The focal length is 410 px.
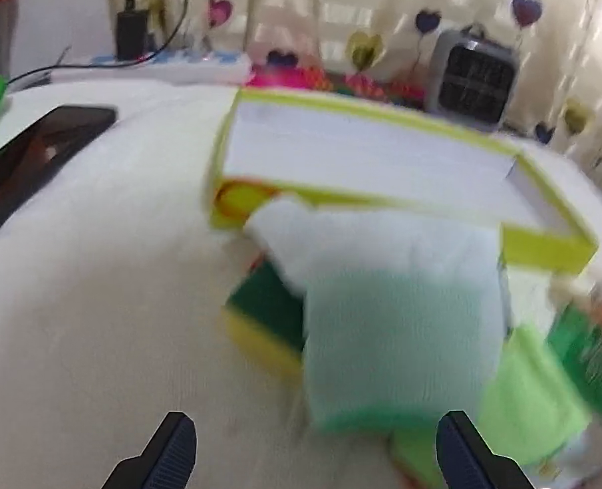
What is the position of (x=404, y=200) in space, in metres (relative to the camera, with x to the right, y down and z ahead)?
(0.075, -0.033, 0.291)

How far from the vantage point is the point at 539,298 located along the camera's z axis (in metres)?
0.24

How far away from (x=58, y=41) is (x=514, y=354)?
2.207 ft

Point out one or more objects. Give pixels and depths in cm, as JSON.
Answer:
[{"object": "limp mint-green knitted cloth", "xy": [399, 351], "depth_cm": 14.1}]

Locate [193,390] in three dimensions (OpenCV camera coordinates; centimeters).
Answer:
(-4.4, 5.8, 15.4)

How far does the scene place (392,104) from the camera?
53.3cm

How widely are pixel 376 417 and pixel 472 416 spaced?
3.7cm

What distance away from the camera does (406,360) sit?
0.14 m

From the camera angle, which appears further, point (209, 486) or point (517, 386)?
point (517, 386)

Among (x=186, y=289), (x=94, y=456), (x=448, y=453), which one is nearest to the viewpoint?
(x=448, y=453)

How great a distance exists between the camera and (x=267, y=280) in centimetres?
17.0

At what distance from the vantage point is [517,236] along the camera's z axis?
244mm

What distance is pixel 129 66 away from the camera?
43.8 centimetres

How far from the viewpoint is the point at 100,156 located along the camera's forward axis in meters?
0.28

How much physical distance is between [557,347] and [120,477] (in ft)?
0.78

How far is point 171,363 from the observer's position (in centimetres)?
16.2

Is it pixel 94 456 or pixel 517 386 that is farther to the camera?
pixel 517 386

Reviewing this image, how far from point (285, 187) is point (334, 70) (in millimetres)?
457
